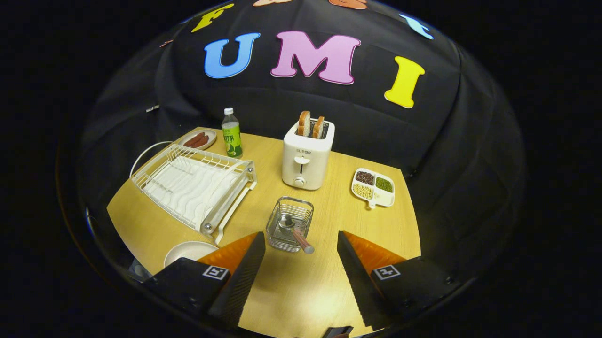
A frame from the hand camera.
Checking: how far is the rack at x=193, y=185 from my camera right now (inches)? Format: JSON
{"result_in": 15.6}
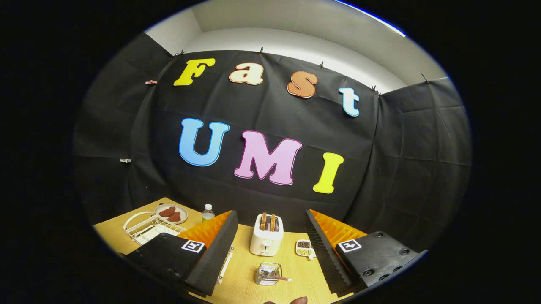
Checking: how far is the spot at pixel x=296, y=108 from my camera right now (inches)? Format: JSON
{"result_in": 31.8}
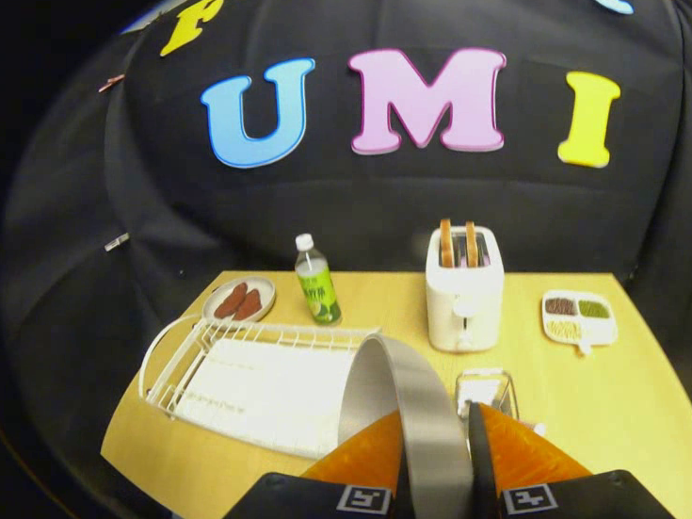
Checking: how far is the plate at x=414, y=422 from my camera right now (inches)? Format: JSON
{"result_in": 3.7}
